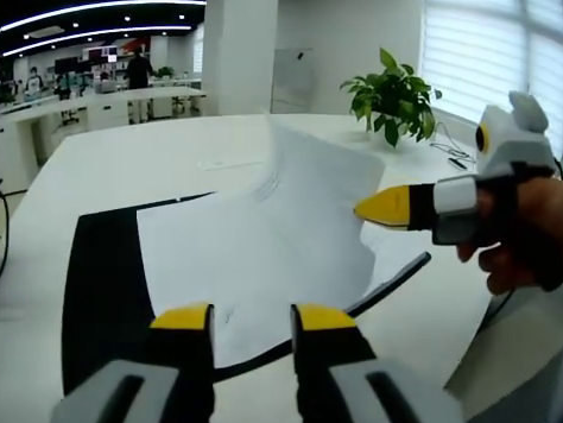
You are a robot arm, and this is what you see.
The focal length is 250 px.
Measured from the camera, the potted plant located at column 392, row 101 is 0.784 m away.
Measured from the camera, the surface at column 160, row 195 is 0.415 m away.
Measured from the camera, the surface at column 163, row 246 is 0.302 m away.
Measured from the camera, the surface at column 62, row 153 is 0.547 m away.
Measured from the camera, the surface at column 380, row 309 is 0.258 m away.
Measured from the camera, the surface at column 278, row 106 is 3.741 m away.
